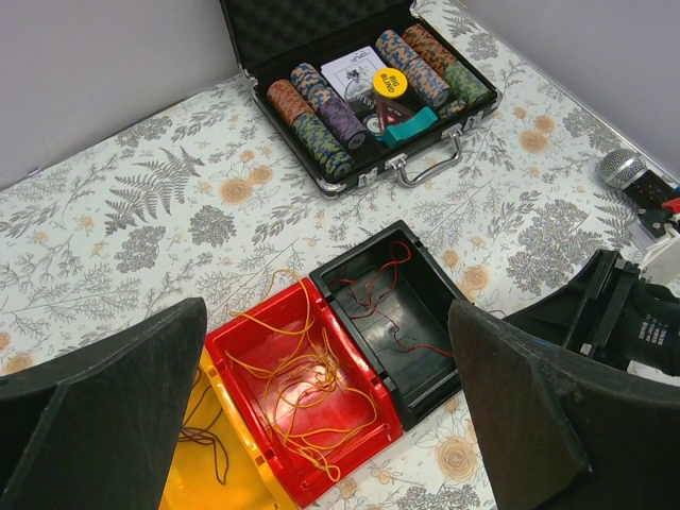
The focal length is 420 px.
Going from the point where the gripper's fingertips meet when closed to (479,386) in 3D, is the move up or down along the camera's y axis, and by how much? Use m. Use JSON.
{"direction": "down", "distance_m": 0.019}

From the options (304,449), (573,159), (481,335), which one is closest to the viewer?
(481,335)

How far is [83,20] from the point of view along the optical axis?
1.502 ft

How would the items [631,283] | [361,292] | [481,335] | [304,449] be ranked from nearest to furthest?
[481,335] → [631,283] → [304,449] → [361,292]

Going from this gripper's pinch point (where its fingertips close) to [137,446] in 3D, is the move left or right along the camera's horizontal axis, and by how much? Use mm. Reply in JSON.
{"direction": "left", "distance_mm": 45}

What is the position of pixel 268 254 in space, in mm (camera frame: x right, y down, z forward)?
(-78, -5, 518)

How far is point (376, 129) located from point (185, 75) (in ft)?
0.93

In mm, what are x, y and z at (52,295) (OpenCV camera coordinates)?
(-332, 44, 490)

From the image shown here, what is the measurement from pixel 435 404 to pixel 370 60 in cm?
48.5

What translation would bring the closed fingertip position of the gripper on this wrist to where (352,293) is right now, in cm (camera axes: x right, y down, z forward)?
(2.6, 2.3, 34.6)

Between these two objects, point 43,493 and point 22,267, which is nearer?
point 43,493

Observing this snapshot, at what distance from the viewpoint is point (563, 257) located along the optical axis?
52.5 centimetres

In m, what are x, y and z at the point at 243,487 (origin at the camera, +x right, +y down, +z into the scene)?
(-0.088, 0.228, 0.412)

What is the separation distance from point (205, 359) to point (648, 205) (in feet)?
1.88

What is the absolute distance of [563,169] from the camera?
0.58 metres

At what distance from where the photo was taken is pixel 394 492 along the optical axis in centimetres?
41.7

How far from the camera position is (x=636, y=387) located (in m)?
0.07

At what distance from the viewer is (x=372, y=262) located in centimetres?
47.8

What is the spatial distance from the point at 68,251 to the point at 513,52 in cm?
72.2

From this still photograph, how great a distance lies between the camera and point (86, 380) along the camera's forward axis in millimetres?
78

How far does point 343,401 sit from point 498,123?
452mm

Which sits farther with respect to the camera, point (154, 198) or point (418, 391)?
point (154, 198)

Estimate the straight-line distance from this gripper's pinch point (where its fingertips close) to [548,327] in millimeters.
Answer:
316

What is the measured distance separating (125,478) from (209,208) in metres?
0.48

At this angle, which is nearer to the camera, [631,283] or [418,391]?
[631,283]

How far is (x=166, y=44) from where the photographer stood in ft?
1.76

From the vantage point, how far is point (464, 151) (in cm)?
58.8
